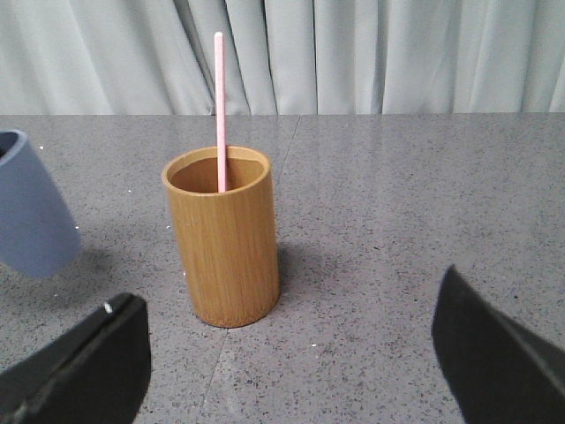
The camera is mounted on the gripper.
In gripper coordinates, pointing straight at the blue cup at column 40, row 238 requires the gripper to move down.
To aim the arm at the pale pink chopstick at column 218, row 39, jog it 5.2 cm to the left and 7.0 cm up.
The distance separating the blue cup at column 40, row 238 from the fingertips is 29.4 cm.
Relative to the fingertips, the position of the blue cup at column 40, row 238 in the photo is higher.
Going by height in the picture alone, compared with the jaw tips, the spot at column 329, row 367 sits lower.
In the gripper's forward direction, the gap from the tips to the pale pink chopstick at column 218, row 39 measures 26.2 cm.
